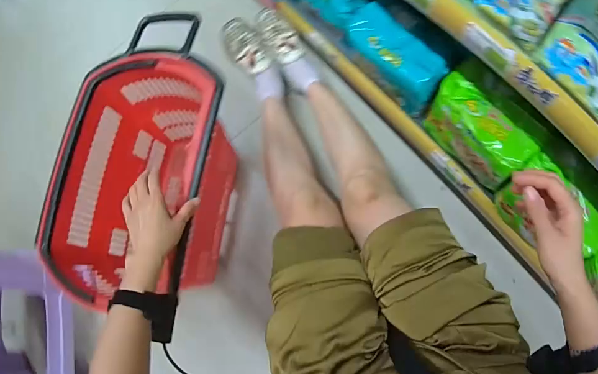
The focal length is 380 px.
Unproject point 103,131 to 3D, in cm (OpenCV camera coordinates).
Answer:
(-40.5, -10.2, 71.0)

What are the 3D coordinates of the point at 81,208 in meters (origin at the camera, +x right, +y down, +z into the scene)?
(-0.435, 0.058, 0.682)

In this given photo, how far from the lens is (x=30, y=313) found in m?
0.91

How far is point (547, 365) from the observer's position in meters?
0.33

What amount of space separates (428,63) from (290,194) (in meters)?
0.34

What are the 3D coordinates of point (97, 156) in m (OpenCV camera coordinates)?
(-0.415, -0.049, 0.708)

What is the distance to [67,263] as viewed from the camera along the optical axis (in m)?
0.62

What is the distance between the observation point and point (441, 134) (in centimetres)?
64.6

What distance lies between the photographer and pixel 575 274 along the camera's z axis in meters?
0.31

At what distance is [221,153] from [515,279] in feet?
2.31

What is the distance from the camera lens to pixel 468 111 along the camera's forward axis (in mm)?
552

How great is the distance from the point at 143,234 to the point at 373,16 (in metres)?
0.52

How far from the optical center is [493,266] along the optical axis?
2.478 ft

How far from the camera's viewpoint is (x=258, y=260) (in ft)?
3.07

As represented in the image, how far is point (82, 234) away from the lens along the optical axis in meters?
0.68

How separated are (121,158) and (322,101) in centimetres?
46.1
